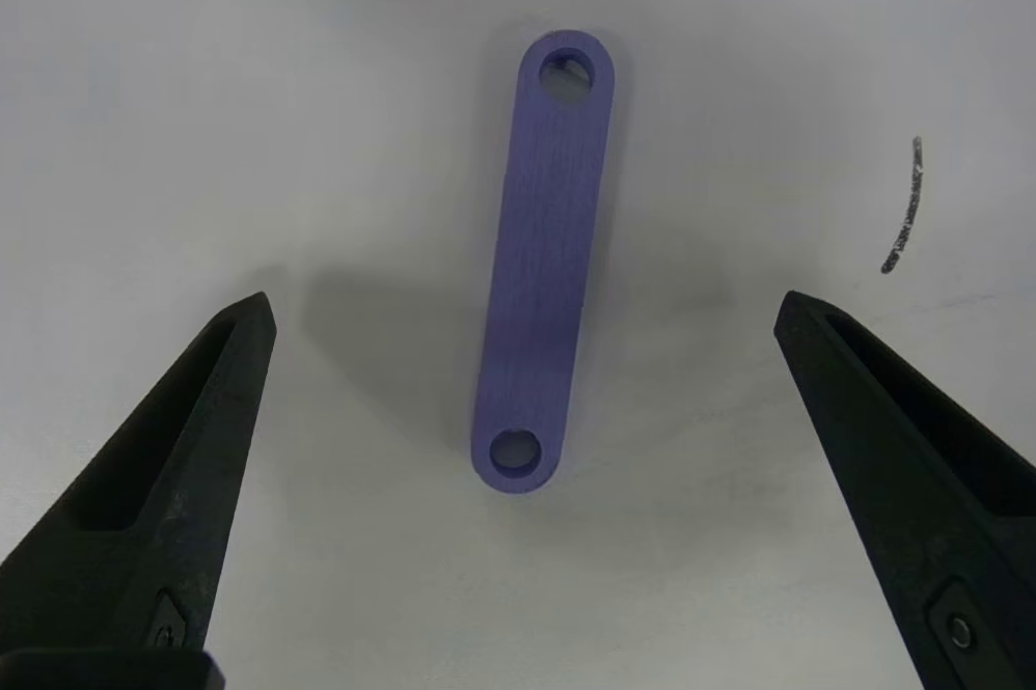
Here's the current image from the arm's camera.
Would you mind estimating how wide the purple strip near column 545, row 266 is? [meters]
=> 0.018m
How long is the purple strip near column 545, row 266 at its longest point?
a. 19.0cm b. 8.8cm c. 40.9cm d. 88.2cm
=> b.
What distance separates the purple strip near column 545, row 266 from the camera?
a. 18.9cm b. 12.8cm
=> b.
